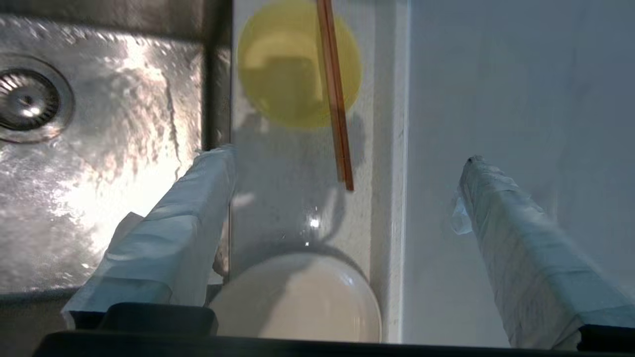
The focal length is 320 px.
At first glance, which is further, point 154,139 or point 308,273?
point 154,139

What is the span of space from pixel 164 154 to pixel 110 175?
80 millimetres

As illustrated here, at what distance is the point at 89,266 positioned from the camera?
0.454 metres

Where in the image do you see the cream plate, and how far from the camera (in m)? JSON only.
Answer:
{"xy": [297, 302], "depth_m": 0.347}

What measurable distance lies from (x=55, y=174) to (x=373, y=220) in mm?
443

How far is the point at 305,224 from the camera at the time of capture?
34.6 cm

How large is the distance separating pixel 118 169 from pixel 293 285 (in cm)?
32.7

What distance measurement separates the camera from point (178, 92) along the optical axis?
0.500 metres

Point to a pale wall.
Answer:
(496, 75)

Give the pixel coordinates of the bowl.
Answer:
[297, 64]

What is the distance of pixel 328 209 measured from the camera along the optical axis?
1.165 ft

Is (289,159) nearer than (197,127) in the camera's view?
Yes

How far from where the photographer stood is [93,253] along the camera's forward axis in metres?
0.457

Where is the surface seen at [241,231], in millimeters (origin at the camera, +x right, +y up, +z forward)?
(-79, -53, 325)

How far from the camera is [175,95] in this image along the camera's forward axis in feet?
1.636

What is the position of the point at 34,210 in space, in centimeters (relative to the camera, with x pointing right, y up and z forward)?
(-39.1, -4.3, 43.5)

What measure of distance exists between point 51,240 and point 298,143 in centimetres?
38.3

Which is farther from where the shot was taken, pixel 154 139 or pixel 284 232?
pixel 154 139

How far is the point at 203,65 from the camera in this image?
51.0 centimetres

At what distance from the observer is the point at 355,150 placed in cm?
36.6
